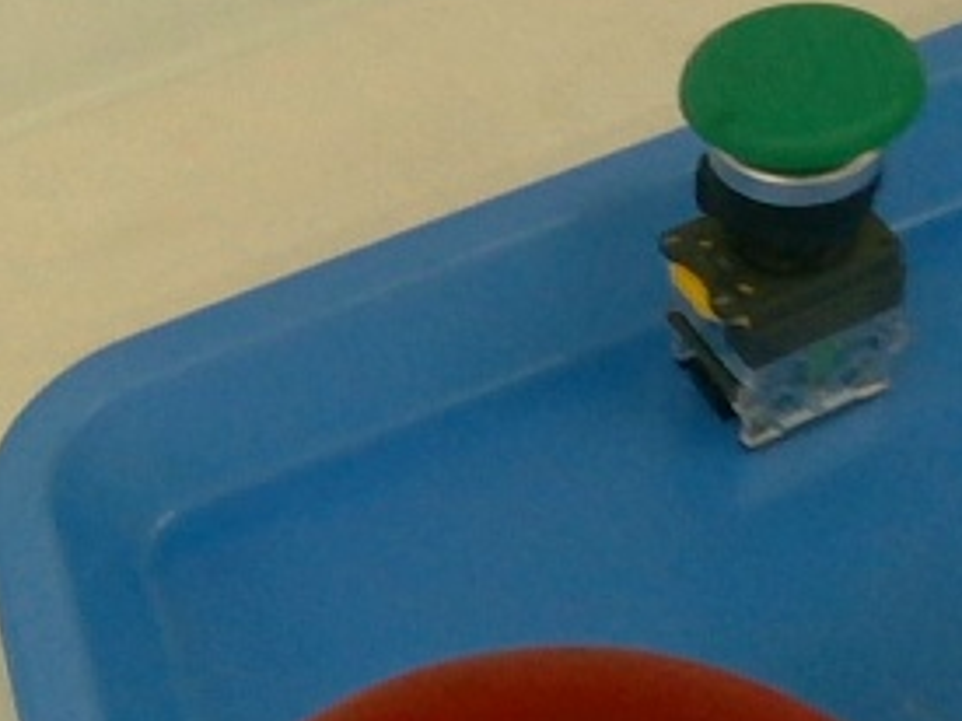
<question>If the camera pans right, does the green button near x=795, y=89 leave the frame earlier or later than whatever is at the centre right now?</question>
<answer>later</answer>
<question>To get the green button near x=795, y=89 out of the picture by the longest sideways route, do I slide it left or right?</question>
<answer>left</answer>
